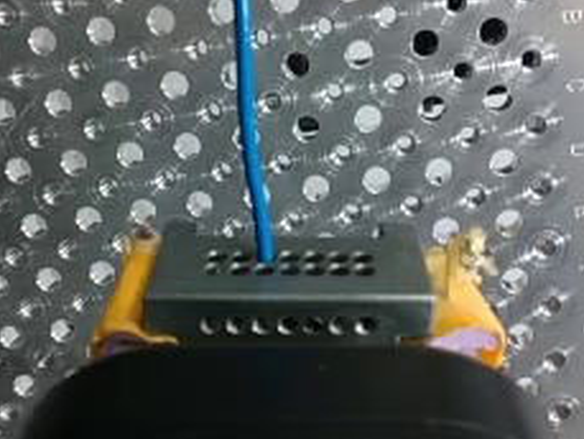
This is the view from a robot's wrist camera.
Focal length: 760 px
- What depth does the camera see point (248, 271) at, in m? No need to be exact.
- about 0.12 metres
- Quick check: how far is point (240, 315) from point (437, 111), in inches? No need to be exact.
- about 6 inches
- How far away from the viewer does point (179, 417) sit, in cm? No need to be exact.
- about 8 centimetres
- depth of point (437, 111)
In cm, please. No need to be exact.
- about 25 centimetres
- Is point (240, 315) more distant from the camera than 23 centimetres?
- no
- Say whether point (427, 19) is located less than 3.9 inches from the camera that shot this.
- no
